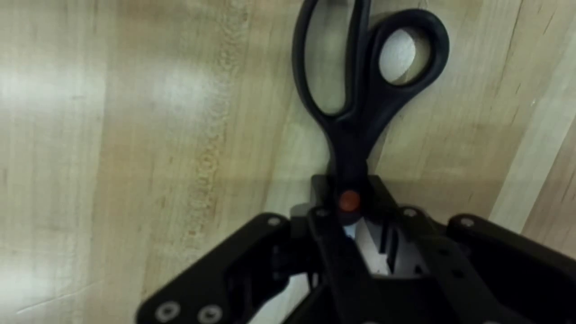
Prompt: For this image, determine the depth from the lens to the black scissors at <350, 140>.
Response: 15.2 cm

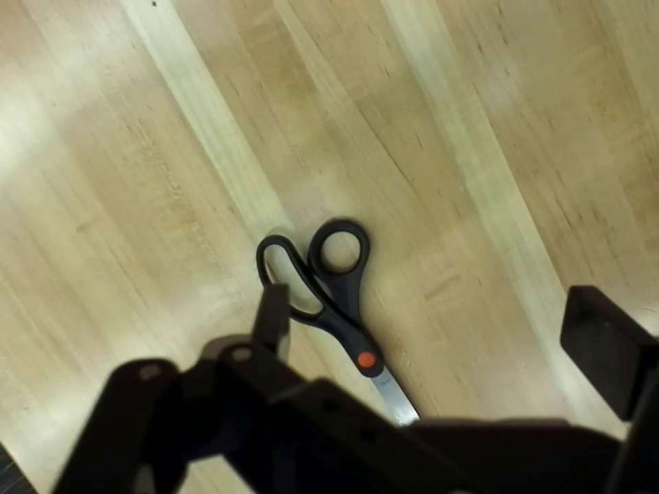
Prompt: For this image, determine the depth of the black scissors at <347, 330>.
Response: 32.2 cm

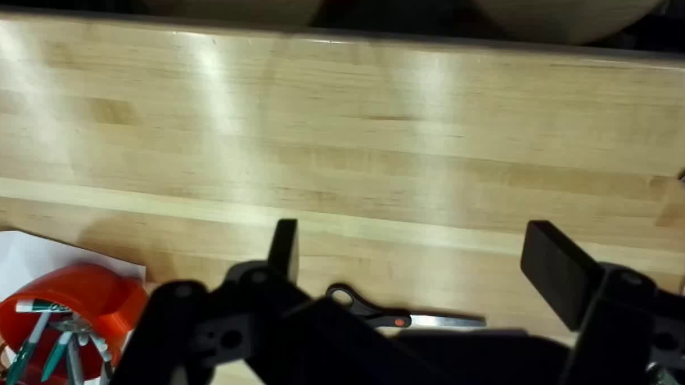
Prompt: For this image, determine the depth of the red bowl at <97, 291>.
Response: 49.2 cm

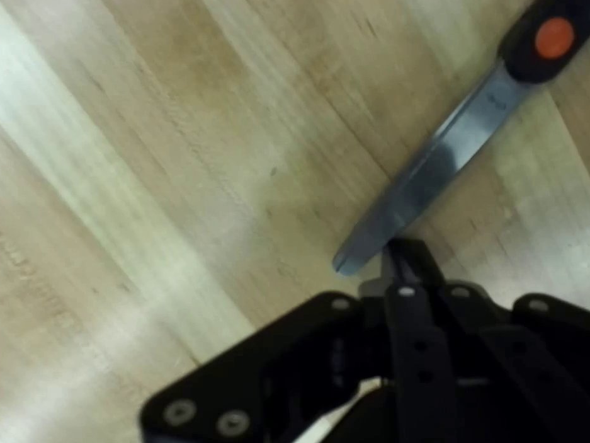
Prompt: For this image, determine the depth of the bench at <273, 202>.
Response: 16.4 cm

